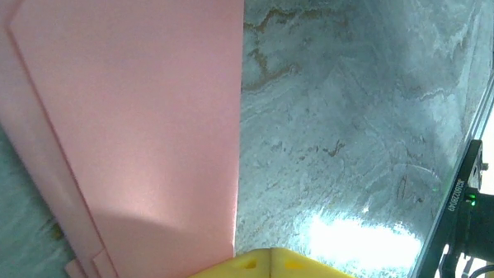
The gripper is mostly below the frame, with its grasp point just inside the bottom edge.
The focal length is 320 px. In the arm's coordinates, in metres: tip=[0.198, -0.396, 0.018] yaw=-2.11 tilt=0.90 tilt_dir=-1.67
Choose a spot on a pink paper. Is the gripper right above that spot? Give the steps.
Pink paper: at (128, 33)
Where the gripper would land: (254, 262)
Offset right in the image ≈ -0.038 m
Offset up in the image ≈ 0.059 m
Image right, in the arm's axes = (cos(yaw), sin(yaw)) = (cos(-2.11), sin(-2.11)) = (-0.513, -0.858)
Image up, in the arm's axes = (-sin(yaw), cos(yaw)) = (0.858, -0.513)
Move = offset right · image right + offset up · image up = -0.038 · (-0.513, -0.858) + 0.059 · (0.858, -0.513) = (0.070, 0.002) m
Goal = tip + move = (0.198, -0.396) + (0.070, 0.002) = (0.268, -0.394) m
Length of the move = √(0.070² + 0.002²) = 0.070 m
Lined up (within 0.02 m)? 0.070 ≥ 0.02, so no
